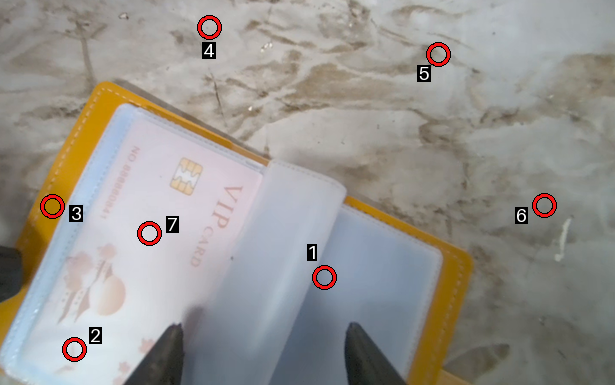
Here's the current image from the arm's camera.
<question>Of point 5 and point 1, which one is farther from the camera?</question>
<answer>Point 5</answer>
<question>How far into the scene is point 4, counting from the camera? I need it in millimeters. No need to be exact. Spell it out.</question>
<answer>One hundred eighteen millimetres</answer>
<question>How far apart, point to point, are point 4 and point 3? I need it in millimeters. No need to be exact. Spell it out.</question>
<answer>Ninety-three millimetres</answer>
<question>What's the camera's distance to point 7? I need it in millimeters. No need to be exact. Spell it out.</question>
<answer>Ninety-six millimetres</answer>
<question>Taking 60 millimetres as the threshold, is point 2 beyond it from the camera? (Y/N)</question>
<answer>Y</answer>
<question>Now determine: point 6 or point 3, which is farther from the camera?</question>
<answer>Point 6</answer>
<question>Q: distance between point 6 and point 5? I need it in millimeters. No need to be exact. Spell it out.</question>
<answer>Seventy-four millimetres</answer>
